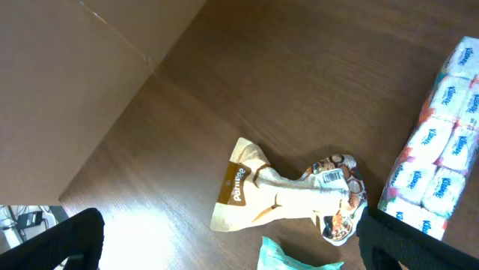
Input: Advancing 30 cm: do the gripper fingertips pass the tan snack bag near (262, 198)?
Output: yes
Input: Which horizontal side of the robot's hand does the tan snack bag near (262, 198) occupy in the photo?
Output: right
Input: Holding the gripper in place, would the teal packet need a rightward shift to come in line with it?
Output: no
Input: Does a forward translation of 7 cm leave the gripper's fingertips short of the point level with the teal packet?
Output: yes
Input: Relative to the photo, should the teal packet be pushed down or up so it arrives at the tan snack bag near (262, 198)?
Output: up
